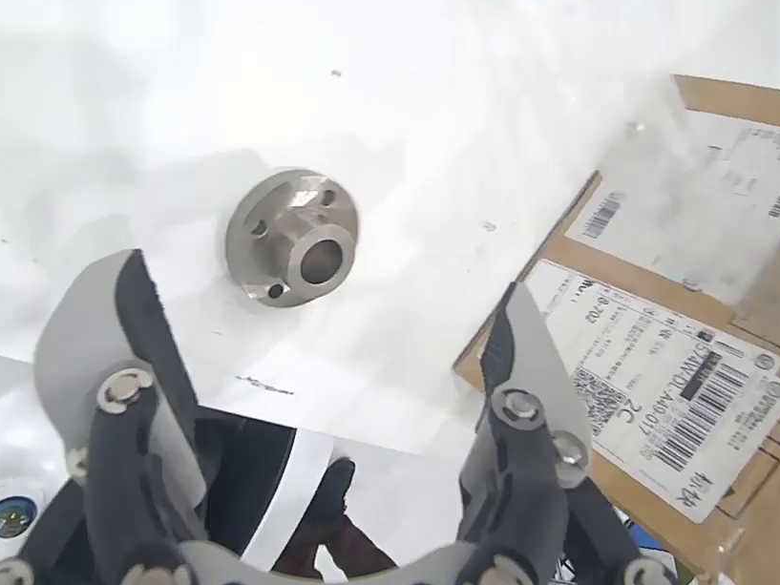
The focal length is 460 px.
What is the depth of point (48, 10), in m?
0.12
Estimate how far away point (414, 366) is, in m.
0.28
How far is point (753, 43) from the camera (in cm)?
33.6
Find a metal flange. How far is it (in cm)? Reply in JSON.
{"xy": [290, 252], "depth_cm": 15.9}
